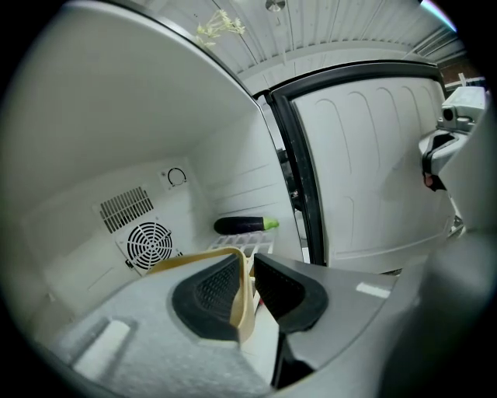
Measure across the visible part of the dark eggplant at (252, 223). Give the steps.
Actual size ≈ 15.6 cm
Edges: (213, 227), (278, 222)
Apparent size = √((278 − 213)² + (227 − 222)²) = 65 px
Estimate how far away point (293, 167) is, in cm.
20.6
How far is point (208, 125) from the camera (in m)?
0.177
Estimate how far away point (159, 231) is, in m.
0.183
